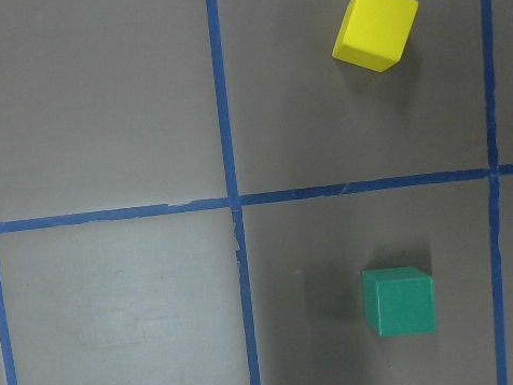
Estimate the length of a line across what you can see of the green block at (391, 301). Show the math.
Real size ≈ 6.0 cm
Endpoints: (365, 304), (434, 298)
Apparent size = √((434 − 365)² + (304 − 298)²) = 69 px
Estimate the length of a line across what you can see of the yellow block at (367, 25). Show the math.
Real size ≈ 5.3 cm
Endpoints: (344, 18), (406, 39)
Apparent size = √((406 − 344)² + (39 − 18)²) = 65 px
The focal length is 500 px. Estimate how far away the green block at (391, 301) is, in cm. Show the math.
Distance = focal length × real size ÷ apparent size = 500 × 6.0 ÷ 69 = 43.5 cm
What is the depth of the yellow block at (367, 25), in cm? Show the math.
Distance = focal length × real size ÷ apparent size = 500 × 5.3 ÷ 65 = 40.8 cm
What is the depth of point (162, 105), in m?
0.457
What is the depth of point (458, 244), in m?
0.470
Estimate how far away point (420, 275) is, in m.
0.431
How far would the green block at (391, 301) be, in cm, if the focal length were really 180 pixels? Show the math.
Distance = focal length × real size ÷ apparent size = 180 × 6.0 ÷ 69 = 15.7 cm
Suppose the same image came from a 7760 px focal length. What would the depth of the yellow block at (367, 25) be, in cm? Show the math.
Distance = focal length × real size ÷ apparent size = 7760 × 5.3 ÷ 65 = 632.7 cm
